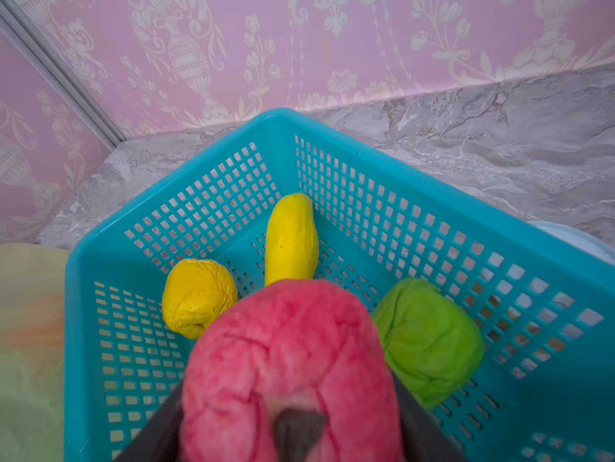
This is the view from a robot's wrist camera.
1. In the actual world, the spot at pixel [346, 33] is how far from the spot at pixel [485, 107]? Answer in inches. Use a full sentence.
A string stretched from the spot at pixel [346, 33] to the spot at pixel [485, 107] would measure 8.8 inches.
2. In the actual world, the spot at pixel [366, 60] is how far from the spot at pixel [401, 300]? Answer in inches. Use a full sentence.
A string stretched from the spot at pixel [366, 60] to the spot at pixel [401, 300] would measure 15.3 inches.
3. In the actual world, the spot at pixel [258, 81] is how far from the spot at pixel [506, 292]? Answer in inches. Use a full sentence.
A string stretched from the spot at pixel [258, 81] to the spot at pixel [506, 292] would measure 19.0 inches.
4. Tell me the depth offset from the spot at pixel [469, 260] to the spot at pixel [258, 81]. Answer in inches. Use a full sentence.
Taking the spot at pixel [469, 260] as the reference, the spot at pixel [258, 81] is farther away by 11.2 inches.
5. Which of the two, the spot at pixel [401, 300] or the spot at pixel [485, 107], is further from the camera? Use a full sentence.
Of the spot at pixel [401, 300] and the spot at pixel [485, 107], the more remote from the camera is the spot at pixel [485, 107].
